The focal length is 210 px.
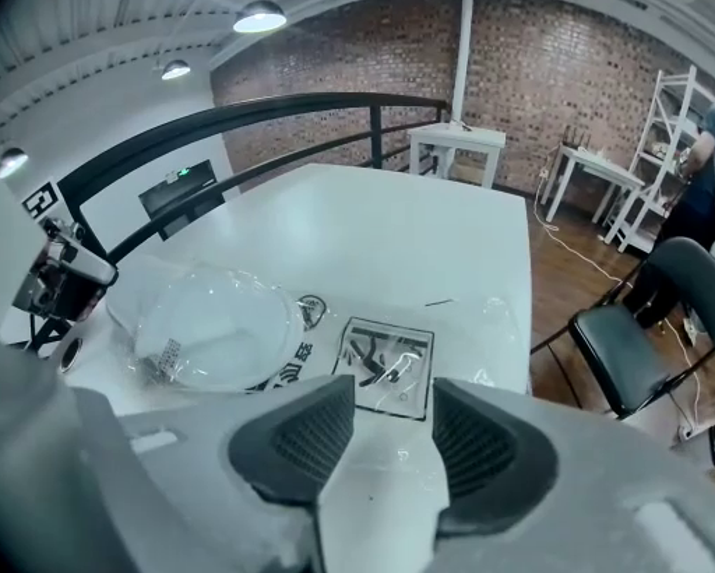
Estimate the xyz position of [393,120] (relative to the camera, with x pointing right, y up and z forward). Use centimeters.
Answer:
(39.8, 217.9, 227.6)

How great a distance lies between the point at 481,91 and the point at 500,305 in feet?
9.076

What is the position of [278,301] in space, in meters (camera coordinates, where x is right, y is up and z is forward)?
(-0.080, -0.015, 0.210)

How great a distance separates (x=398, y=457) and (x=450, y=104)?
295.7 centimetres

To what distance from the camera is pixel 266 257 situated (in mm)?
276

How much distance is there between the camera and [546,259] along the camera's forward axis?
1.292 m

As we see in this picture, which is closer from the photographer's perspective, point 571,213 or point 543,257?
point 543,257

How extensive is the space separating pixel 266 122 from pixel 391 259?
4707 mm

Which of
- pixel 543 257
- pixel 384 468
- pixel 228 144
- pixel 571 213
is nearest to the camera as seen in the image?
pixel 384 468

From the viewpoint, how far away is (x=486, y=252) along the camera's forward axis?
0.228 meters

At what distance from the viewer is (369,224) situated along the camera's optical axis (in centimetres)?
30.1

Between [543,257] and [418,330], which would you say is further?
[543,257]

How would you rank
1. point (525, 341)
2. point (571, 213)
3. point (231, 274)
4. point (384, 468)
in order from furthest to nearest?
1. point (571, 213)
2. point (231, 274)
3. point (525, 341)
4. point (384, 468)

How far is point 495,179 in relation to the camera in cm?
206.5

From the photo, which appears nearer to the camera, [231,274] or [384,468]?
[384,468]

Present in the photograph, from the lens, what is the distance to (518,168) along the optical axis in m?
1.799

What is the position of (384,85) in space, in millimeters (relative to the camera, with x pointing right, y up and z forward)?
(244, 2529, 1998)

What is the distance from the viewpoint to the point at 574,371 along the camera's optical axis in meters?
0.696

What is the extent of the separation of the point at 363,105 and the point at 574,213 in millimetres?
2695

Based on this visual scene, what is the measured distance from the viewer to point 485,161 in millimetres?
1972

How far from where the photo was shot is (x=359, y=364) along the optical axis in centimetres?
16.1

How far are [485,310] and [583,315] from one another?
30.31 inches

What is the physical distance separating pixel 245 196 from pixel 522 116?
8.980ft
